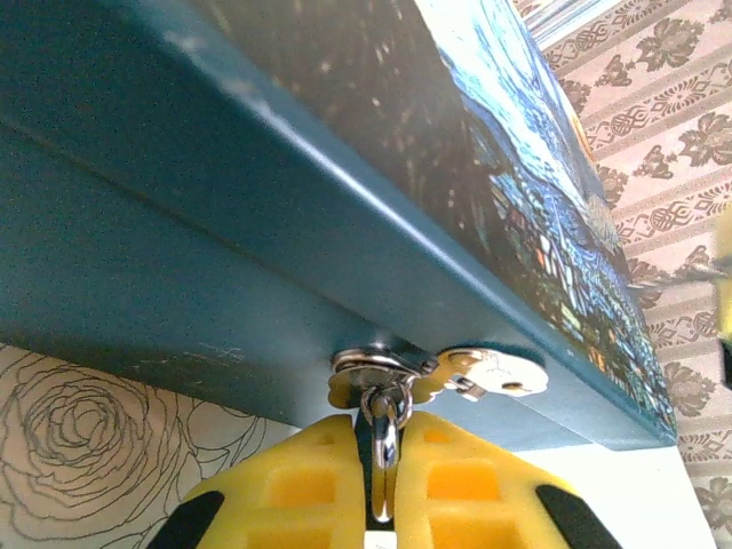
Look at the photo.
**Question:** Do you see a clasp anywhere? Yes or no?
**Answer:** Yes.

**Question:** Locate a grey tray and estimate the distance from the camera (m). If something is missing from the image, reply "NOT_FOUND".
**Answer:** NOT_FOUND

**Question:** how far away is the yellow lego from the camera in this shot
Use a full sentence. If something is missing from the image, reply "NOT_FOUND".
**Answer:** NOT_FOUND

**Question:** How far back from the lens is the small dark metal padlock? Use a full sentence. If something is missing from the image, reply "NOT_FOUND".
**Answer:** NOT_FOUND

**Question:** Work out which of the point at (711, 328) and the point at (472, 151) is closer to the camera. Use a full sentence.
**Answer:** Looking at the point at (711, 328) and the point at (472, 151), what sits nearer the lens is the point at (472, 151).

